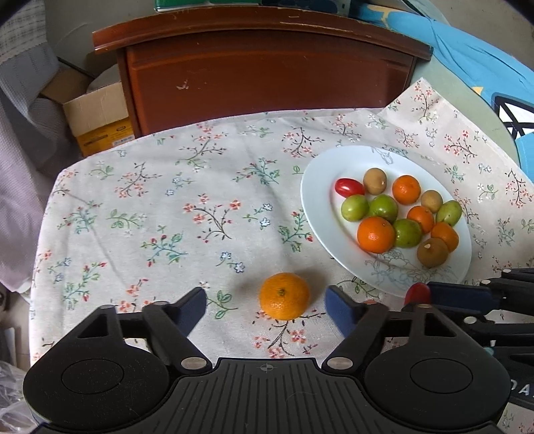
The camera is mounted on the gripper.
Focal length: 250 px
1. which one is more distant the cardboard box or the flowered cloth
The cardboard box
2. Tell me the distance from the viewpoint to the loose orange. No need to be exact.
6 in
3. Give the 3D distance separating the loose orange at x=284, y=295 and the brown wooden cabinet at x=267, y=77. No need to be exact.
11 in
